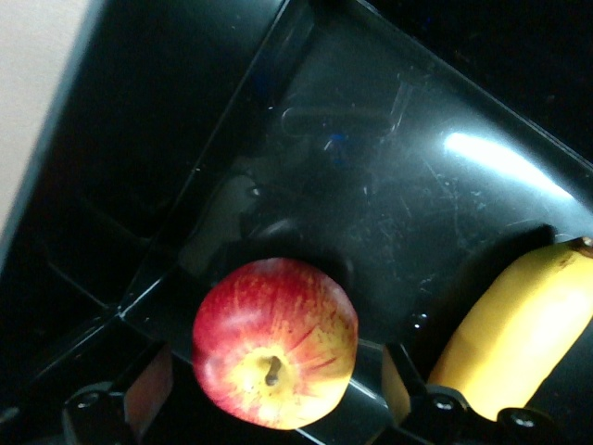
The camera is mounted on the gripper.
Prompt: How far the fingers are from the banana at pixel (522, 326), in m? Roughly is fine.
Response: 0.11 m

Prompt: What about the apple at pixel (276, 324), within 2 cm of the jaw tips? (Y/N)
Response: N

